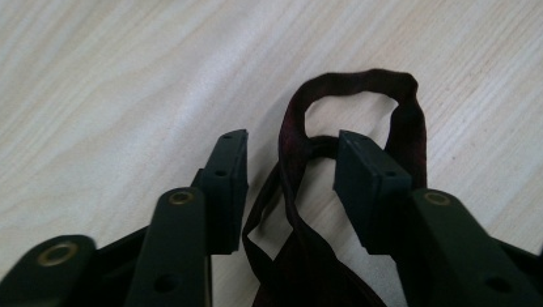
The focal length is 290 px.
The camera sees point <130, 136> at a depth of 4.8 in.
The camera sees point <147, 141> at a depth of 4.8 in.
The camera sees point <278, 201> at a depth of 4.6 in.
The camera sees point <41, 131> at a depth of 4.9 in.
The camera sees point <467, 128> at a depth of 4.5 in.
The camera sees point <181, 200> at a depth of 2.8 in.
